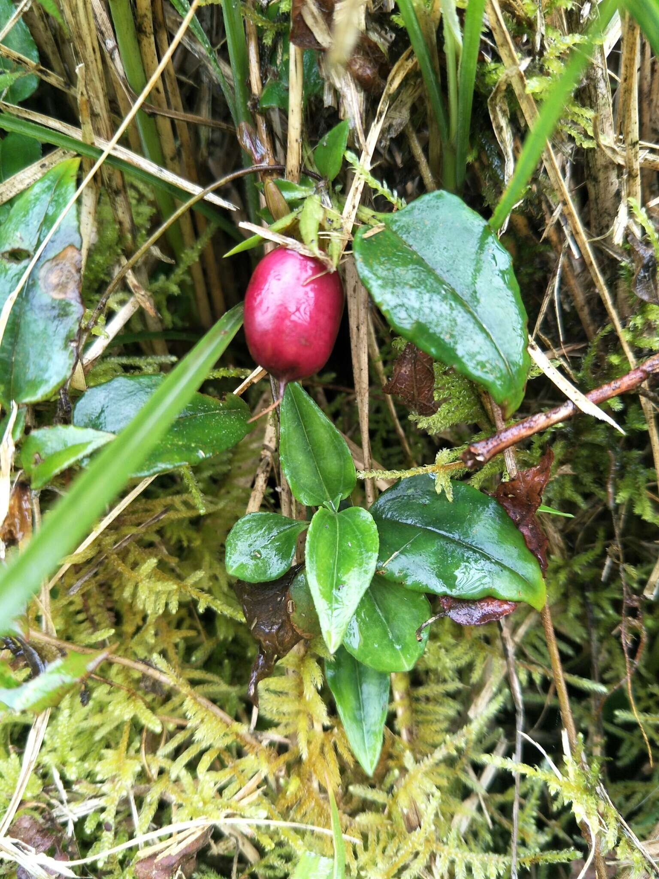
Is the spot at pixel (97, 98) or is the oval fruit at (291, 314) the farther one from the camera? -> The spot at pixel (97, 98).
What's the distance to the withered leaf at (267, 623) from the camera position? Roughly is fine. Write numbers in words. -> Ten centimetres.
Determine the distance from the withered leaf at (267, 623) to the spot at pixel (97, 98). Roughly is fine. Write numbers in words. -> Eight centimetres.
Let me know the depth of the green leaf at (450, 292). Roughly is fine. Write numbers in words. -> Nine centimetres.
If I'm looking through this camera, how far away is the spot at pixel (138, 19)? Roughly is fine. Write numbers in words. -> Eleven centimetres.
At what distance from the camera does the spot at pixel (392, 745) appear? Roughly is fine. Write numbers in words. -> Twelve centimetres.
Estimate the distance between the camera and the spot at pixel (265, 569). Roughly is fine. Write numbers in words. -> Ten centimetres.
